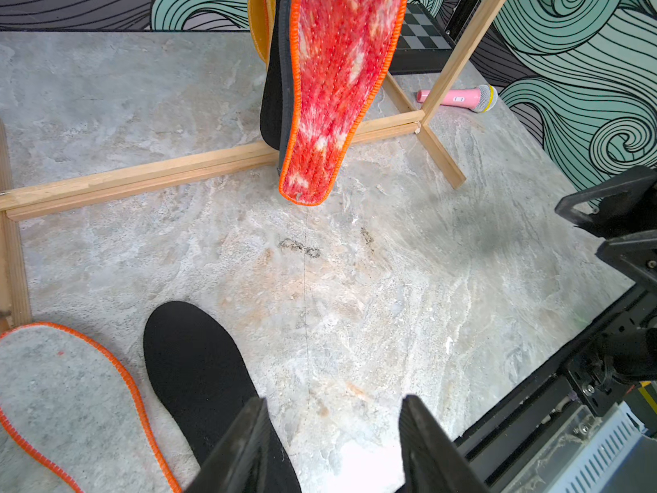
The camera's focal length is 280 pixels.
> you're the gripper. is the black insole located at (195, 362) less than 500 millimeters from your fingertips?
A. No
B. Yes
B
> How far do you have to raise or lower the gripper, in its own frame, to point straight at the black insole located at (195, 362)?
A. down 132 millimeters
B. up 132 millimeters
A
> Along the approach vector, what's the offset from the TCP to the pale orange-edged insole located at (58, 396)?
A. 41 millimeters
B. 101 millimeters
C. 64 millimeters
B
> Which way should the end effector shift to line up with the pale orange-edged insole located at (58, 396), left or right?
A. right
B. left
B
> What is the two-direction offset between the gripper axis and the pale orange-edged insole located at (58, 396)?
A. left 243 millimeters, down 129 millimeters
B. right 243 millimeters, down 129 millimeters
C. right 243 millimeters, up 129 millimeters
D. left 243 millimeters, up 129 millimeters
A
